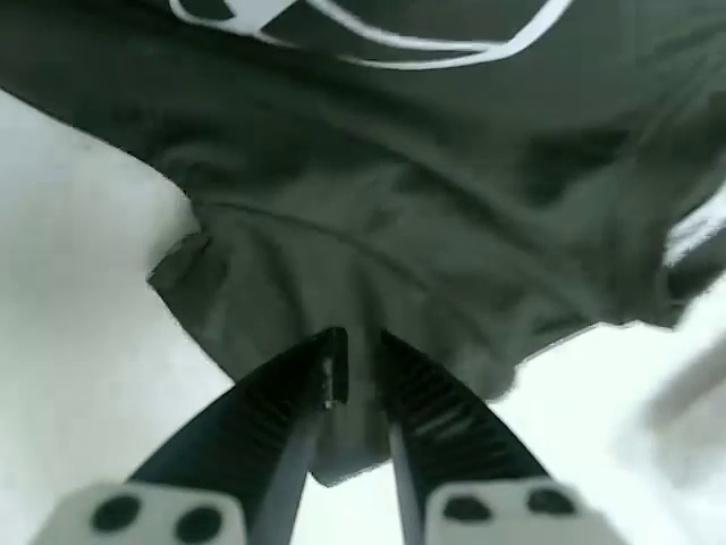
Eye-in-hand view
* **point column 31, row 102 z-depth:** 171 millimeters
* **foreground pick, point column 13, row 462 vs point column 330, row 161:** point column 330, row 161
* **point column 646, row 160 camera range:** 178 millimeters
* **3D distance between point column 31, row 102 and point column 608, row 118:** 194 millimeters
* **estimated depth of point column 345, row 123:** 171 millimeters
* **line length point column 330, row 161 to point column 38, row 183:** 104 millimeters
* **point column 38, row 183 distance to camera:** 181 millimeters
